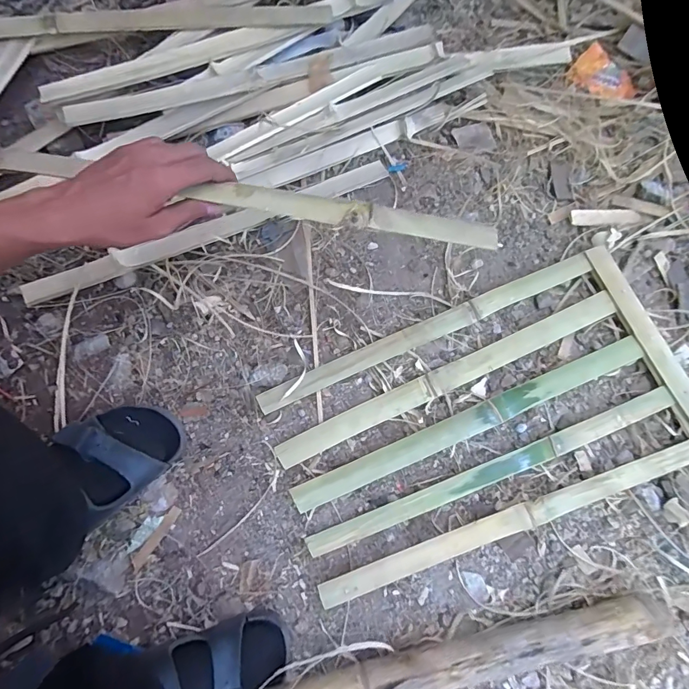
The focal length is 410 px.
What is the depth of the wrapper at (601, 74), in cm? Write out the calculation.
Opposite edges: (585, 50), (631, 99)
True size ≈ 9.8 cm
Apparent size = √((631 - 585)² + (99 - 50)²) = 67 px
Depth = focal length × true size / apparent size = 410 × 9.8 / 67 = 60.0 cm
